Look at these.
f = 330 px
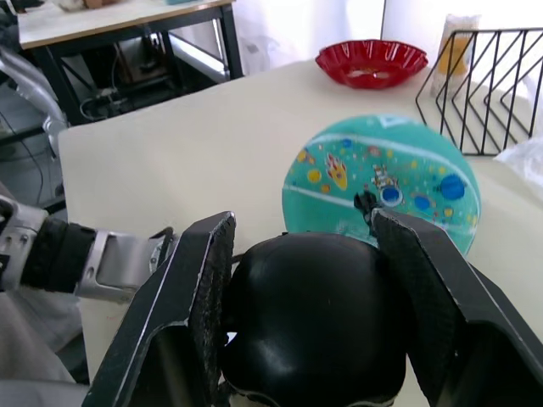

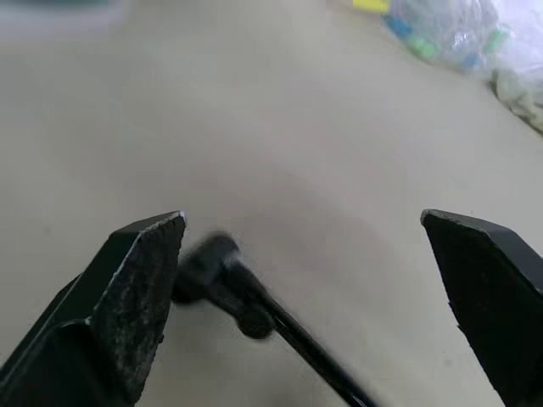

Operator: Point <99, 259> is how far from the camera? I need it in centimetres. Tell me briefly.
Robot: It's about 6.6 centimetres away.
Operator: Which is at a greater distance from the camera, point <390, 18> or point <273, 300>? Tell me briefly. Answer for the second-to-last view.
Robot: Point <390, 18> lies farther out.
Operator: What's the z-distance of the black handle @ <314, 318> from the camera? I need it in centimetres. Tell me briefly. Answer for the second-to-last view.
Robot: Maybe 6.7 centimetres.
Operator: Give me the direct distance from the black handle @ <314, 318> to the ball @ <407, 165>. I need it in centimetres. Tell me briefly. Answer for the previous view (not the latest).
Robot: approx 21.6 centimetres
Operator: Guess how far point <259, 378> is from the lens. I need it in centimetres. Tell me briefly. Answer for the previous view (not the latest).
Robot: I'd estimate 6.5 centimetres.
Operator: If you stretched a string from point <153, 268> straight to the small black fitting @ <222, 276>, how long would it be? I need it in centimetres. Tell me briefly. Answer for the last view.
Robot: 4.7 centimetres
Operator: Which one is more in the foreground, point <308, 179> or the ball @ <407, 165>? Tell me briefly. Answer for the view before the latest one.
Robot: The ball @ <407, 165> is closer.
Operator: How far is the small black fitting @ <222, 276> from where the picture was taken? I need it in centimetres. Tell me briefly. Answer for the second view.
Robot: Looks like 12.2 centimetres.
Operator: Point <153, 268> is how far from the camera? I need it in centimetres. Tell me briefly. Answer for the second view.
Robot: About 7.8 centimetres.
